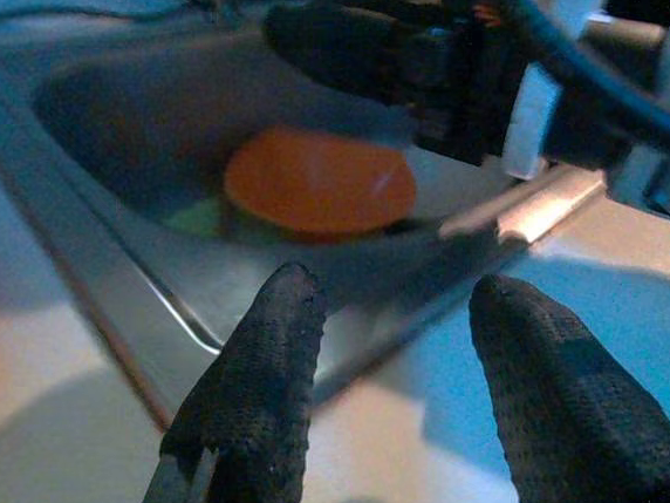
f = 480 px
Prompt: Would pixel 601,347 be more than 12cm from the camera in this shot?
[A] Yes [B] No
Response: B

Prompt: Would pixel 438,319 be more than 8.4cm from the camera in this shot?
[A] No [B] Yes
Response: B

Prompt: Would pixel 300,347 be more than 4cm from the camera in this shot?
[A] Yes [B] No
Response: A

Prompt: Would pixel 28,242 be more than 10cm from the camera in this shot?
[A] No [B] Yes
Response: B

